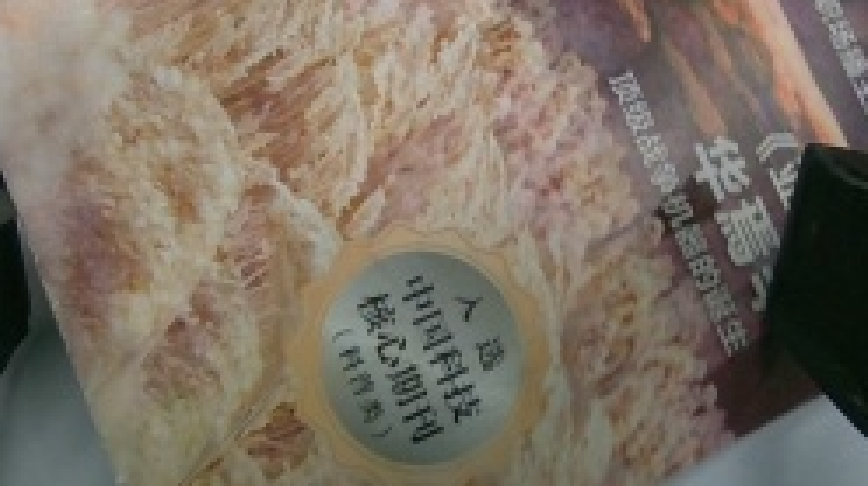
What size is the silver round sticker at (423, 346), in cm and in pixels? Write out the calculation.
Actual size ≈ 2.3 cm
Endpoints: (423, 253), (423, 463)
Size in pixels = 463 − 253 = 210 px
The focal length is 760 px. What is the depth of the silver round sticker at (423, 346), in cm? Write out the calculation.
Depth = focal length × actual size / size in pixels = 760 × 2.3 / 210 = 8.3 cm
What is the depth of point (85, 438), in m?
0.084
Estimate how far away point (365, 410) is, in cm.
8.2
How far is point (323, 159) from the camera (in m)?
0.086
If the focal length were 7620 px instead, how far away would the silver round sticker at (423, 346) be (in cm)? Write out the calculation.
Depth = focal length × actual size / size in pixels = 7620 × 2.3 / 210 = 83.5 cm
